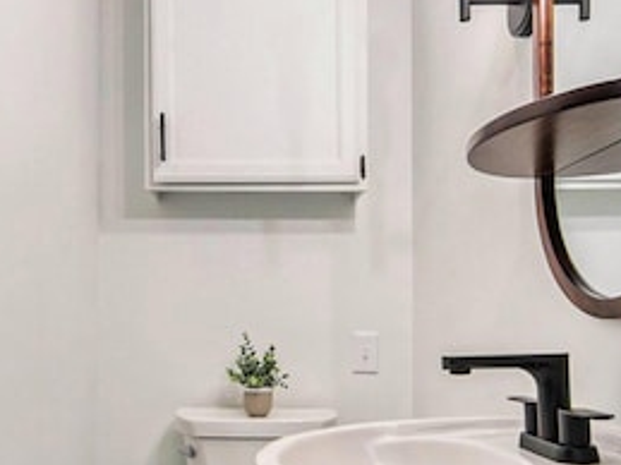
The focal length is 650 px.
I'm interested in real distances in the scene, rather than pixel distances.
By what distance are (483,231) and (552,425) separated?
0.63 metres

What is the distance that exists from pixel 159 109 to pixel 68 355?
0.73m

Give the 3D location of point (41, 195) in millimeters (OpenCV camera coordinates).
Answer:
(-615, -81, 1462)

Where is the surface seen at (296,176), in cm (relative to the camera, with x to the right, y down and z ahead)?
(-5, -15, 189)

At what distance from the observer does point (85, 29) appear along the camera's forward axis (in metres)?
1.89

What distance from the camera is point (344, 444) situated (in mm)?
1029

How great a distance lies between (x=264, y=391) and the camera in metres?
1.82

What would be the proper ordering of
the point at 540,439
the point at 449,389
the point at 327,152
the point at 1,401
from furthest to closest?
the point at 327,152, the point at 449,389, the point at 1,401, the point at 540,439

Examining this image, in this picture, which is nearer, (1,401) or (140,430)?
(1,401)

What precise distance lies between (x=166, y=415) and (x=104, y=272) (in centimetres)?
48

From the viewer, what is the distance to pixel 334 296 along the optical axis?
203 centimetres

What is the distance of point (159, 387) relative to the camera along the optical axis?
1.94 m

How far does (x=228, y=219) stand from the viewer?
2.01 metres

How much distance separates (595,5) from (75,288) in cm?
135

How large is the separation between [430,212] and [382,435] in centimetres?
95

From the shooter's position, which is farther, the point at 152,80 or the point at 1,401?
the point at 152,80

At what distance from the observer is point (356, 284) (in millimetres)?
2038

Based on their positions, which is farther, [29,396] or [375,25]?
[375,25]

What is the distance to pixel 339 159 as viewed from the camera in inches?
75.2

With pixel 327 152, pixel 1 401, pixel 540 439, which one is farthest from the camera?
pixel 327 152

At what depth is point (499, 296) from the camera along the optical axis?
139cm

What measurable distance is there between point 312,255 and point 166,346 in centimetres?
53

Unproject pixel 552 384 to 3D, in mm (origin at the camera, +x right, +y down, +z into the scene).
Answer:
(346, 223, 950)
